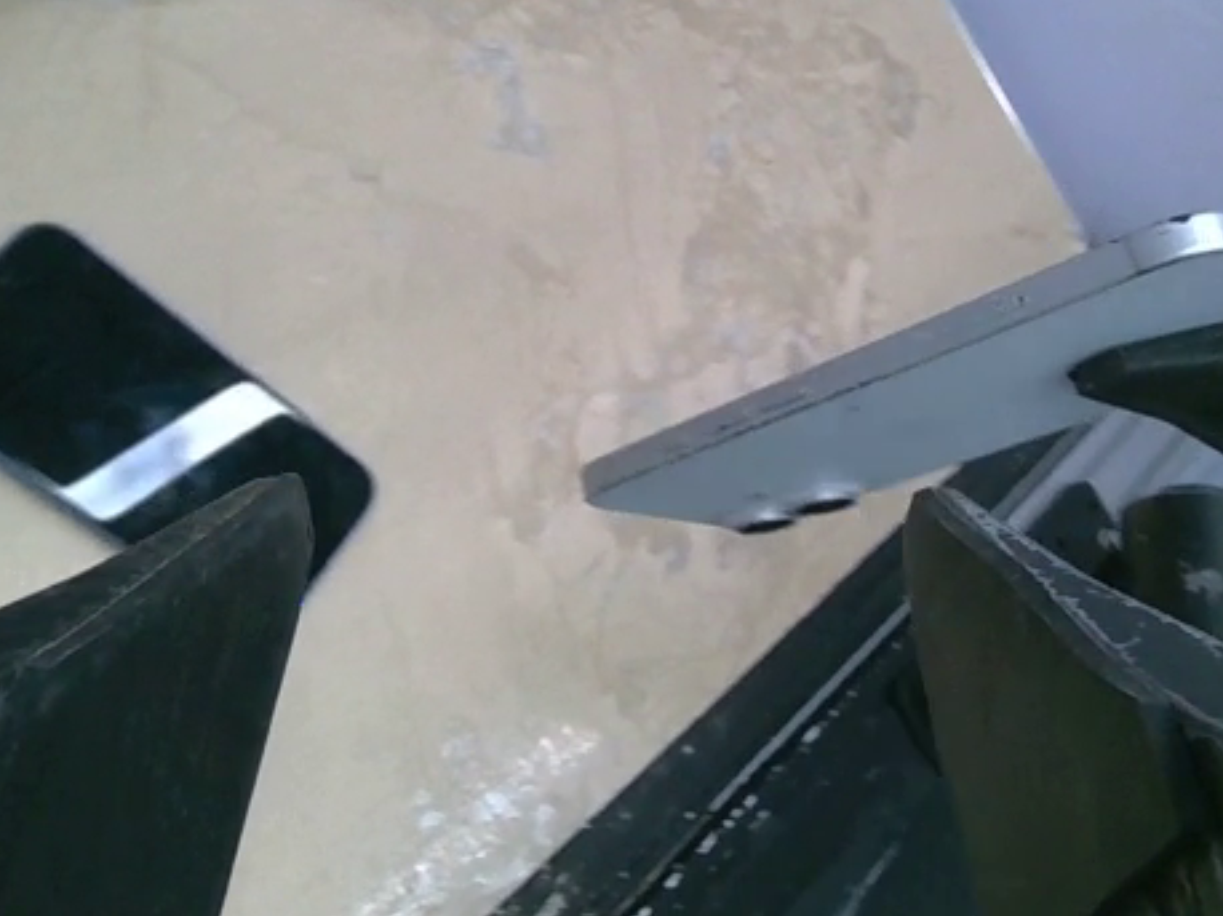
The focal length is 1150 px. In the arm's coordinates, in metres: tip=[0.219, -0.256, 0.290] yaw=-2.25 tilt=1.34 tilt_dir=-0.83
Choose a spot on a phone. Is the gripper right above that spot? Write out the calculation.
Phone: at (68, 375)
Going straight down, the gripper lands at: (140, 711)
Error right in the image: about -0.043 m
Error up in the image: about 0.098 m
Image right, in the arm's axes = (cos(yaw), sin(yaw)) = (cos(-2.25), sin(-2.25)) = (-0.628, -0.778)
Image up, in the arm's axes = (-sin(yaw), cos(yaw)) = (0.778, -0.628)
Move = error right * image right + error up * image up = -0.043 * (-0.628, -0.778) + 0.098 * (0.778, -0.628) = (0.103, -0.028) m
Target = tip + move = (0.219, -0.256) + (0.103, -0.028) = (0.322, -0.284) m
Distance to move = sqrt(0.103^2 + (-0.028)^2) = 0.107 m
Lined up (within 0.02 m)? 0.107 >= 0.02, so no
